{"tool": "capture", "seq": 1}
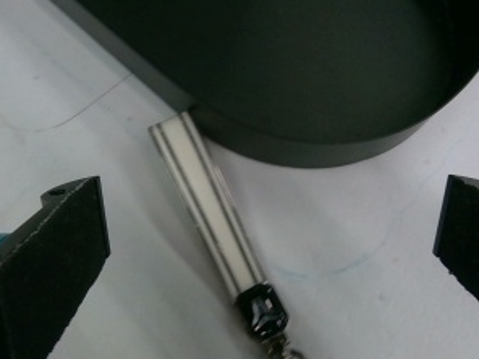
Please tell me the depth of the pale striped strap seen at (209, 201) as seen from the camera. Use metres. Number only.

0.128

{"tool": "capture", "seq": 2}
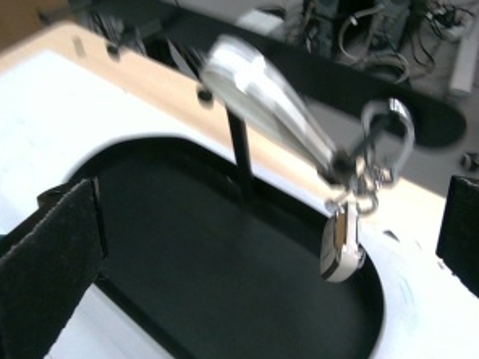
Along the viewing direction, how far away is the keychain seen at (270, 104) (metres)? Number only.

0.151

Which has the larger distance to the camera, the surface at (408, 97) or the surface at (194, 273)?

surface at (194, 273)

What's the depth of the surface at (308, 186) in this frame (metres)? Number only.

0.364

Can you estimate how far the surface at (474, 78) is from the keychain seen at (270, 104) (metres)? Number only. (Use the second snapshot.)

1.588

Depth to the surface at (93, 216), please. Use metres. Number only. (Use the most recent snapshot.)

0.086

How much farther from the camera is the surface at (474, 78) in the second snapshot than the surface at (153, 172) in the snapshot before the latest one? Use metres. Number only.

1.247

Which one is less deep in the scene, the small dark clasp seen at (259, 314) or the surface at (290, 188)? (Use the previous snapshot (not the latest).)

small dark clasp seen at (259, 314)

